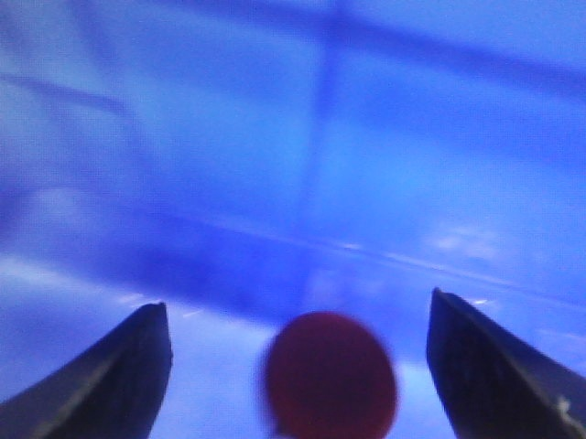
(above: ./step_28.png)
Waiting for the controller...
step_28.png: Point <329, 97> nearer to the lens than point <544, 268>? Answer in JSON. {"value": true}
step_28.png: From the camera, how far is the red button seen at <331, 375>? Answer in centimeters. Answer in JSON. {"value_cm": 12.2}
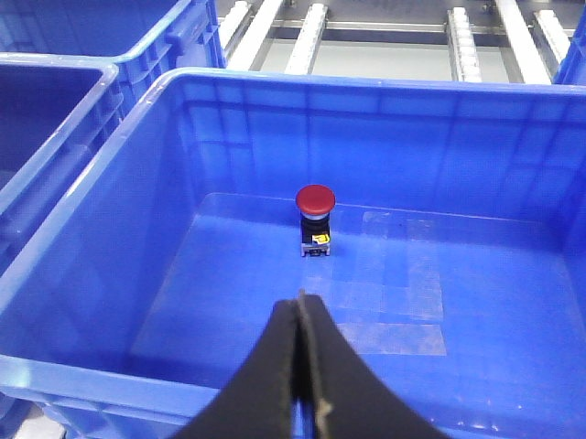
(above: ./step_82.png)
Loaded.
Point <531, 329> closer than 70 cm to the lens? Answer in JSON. {"value": true}
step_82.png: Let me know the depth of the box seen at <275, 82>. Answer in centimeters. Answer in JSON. {"value_cm": 43.4}
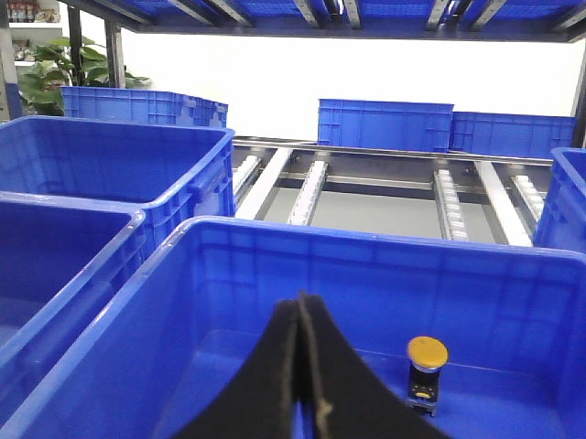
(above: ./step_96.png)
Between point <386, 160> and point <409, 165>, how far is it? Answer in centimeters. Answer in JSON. {"value_cm": 5.7}
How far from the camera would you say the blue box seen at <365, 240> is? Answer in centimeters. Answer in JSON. {"value_cm": 47.5}
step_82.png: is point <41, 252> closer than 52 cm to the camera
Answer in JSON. {"value": true}
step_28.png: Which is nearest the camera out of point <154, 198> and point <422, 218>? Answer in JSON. {"value": "point <422, 218>"}
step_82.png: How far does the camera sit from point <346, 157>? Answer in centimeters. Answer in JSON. {"value_cm": 47.9}
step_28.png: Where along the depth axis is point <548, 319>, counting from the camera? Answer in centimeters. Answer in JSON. {"value_cm": 21.2}
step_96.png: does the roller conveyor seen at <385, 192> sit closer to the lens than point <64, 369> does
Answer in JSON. {"value": false}
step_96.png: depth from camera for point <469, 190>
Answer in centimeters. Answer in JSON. {"value_cm": 109.3}
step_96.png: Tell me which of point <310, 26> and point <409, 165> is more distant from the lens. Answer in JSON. {"value": "point <310, 26>"}
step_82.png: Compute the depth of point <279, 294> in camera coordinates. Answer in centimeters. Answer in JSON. {"value_cm": 44.8}
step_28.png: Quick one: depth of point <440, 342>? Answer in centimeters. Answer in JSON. {"value_cm": 10.8}
